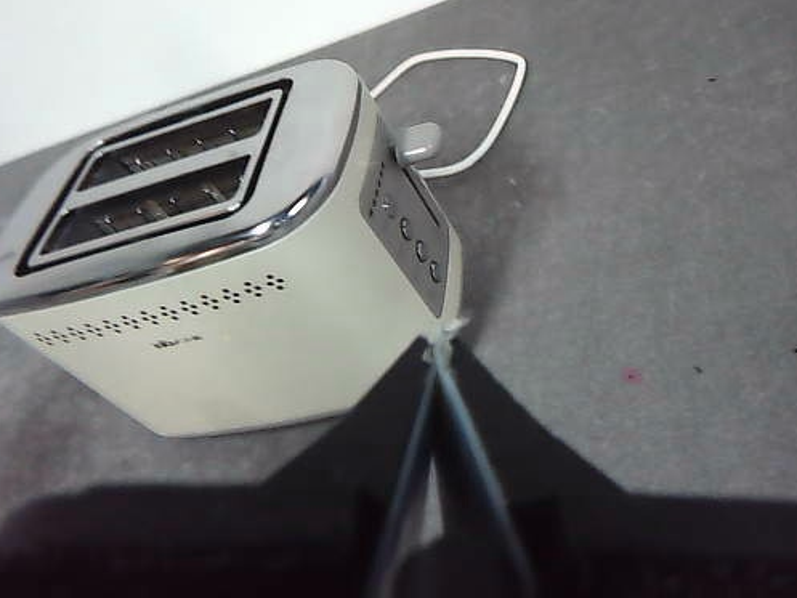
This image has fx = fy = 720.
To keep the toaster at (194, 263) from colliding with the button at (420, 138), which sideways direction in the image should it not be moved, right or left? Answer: right
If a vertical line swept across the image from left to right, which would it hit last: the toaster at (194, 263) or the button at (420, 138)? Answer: the button
